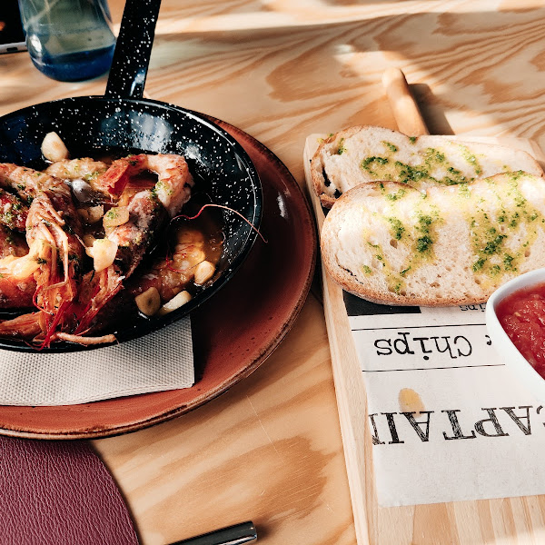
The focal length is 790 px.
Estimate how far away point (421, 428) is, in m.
0.424
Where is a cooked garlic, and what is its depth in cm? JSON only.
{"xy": [175, 302], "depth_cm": 45.2}
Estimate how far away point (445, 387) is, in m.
0.441
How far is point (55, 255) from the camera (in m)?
0.440
